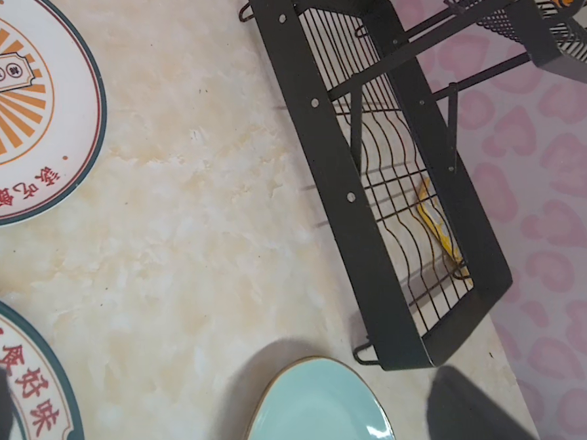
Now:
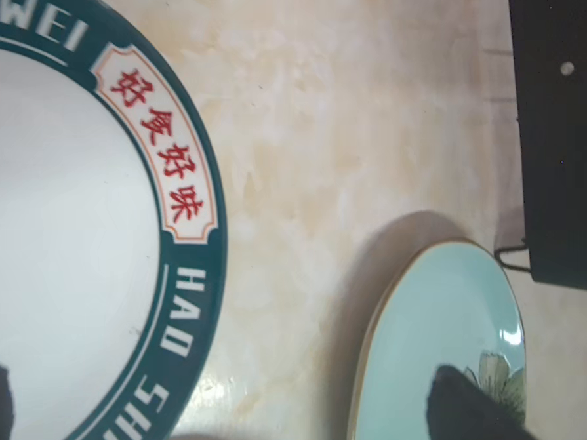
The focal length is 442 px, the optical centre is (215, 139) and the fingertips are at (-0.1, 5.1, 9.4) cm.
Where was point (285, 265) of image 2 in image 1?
[154, 435]
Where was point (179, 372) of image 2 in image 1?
out of view
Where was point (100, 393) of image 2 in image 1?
out of view
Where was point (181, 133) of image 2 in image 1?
[32, 359]
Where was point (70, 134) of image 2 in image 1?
out of view
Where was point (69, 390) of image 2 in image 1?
out of view
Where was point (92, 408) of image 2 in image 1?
out of view
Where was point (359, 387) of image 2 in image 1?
out of view
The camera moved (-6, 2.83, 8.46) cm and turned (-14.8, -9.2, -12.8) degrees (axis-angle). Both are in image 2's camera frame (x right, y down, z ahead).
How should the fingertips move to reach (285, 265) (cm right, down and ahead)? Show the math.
In image 1: (154, 435)
Lens distortion: small
Without the rotation = (154, 435) rotated by (14.8, 9.2, 12.8) degrees = (184, 278)
Parallax in x = 184 - 285 = -101 px
Pixels from centre = 184 - 215 = -31 px
Depth = (focal length * move right - pixels from centre * move ahead) / parallax = (442 * (-6) - (-31) * 8.46) / (-101) = (-2652 - (-262.26)) / (-101) = -2389.74 / (-101) = 23.7 cm
Right of the camera ~ 3.8 cm
Down from the camera ~ 6.3 cm
From the fingertips = (right, down, depth) - fingertips = (3.8, 6.3, 23.7) - (-0.1, 5.1, 9.4) = (3.9, 1.2, 14.3) cm
Between the fingers? no
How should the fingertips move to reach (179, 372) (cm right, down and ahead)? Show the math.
In image 1: out of view, so can't triangulate
Depth by eye ~ 18.5 cm
Right of the camera ~ -1.5 cm
Down from the camera ~ 9.1 cm
From the fingertips = (right, down, depth) - fingertips = (-1.5, 9.1, 18.5) - (-0.1, 5.1, 9.4) = (-1.4, 4.0, 9.1) cm
Between the fingers? no
